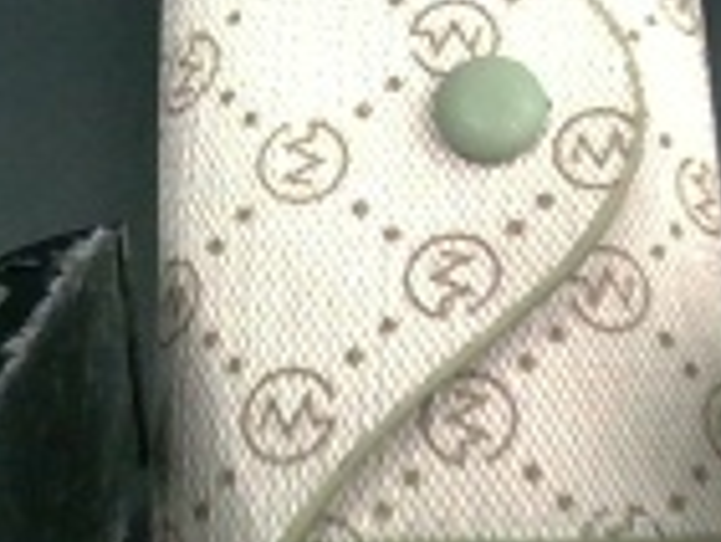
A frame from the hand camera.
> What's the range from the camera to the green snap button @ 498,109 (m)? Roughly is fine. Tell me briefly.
The z-distance from the camera to the green snap button @ 498,109 is 0.10 meters.
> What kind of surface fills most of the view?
A pale, textured, patterned material
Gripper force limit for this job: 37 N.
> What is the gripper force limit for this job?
The gripper force limit is 37 N.
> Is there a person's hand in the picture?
No, no hand is visible.
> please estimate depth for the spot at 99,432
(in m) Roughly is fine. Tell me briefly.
Measured from the camera, the spot at 99,432 is 0.09 meters away.
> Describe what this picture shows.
A close-up of a pale textured material printed with circled zigzag marks and small dots, with a round green button-like piece and a curved greenish line on it, and a dark object at the left edge.
